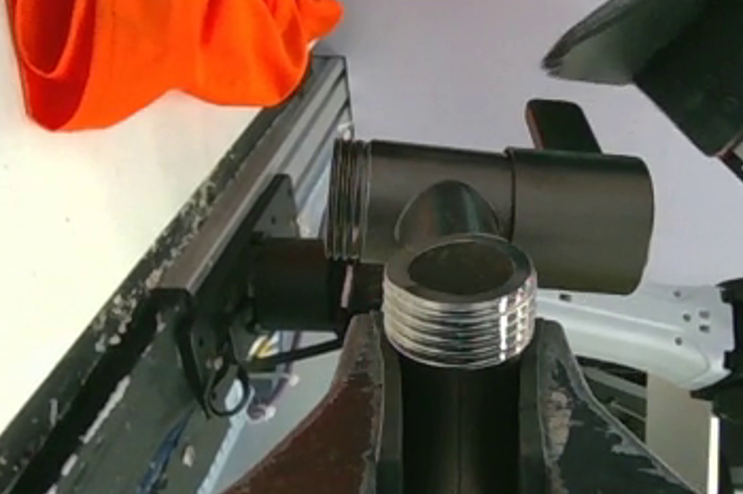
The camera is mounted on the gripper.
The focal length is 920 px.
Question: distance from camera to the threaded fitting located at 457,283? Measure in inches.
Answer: approximately 4.6 inches

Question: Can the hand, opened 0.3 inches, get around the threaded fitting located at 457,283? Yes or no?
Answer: no

